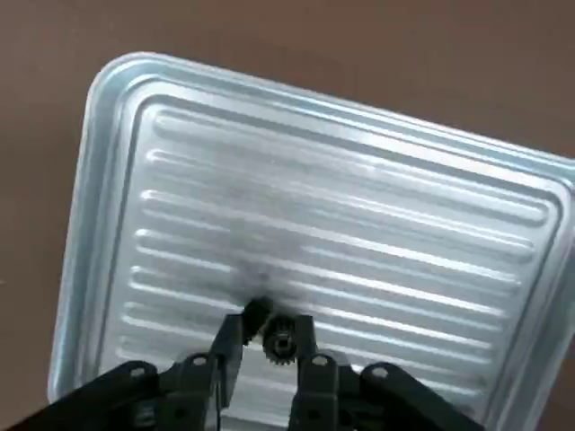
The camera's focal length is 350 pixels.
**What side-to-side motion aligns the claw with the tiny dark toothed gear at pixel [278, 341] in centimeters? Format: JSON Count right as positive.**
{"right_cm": 0.3}

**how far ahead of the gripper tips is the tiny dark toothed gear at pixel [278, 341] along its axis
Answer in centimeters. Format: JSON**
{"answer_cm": 1.9}

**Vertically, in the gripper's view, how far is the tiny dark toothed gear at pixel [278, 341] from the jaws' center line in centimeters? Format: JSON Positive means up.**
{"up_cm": -1.3}

